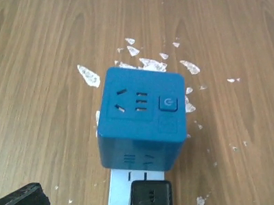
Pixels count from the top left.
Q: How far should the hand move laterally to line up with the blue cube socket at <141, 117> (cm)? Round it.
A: Left: 2 cm
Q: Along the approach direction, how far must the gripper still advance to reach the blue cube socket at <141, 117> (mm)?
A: Approximately 89 mm
